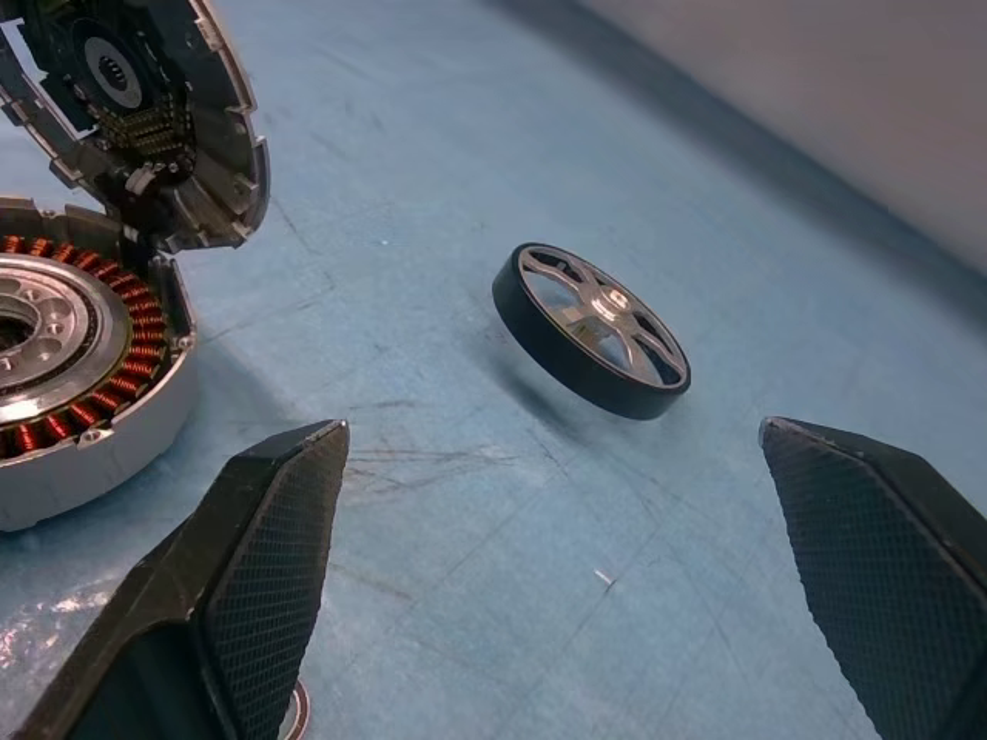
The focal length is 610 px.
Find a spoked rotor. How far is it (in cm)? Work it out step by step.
Position in the image: (592, 329)
Opposite edges: (504, 264), (673, 399)
Span in pixels = √((673 - 504)² + (399 - 264)²) = 216 px
True span ≈ 7.9 cm
Depth = focal length · true span / span in pixels = 610 · 7.9 / 216 = 22.3 cm
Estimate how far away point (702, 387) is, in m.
0.277
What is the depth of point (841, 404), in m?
0.304
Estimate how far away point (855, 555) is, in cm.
7.8
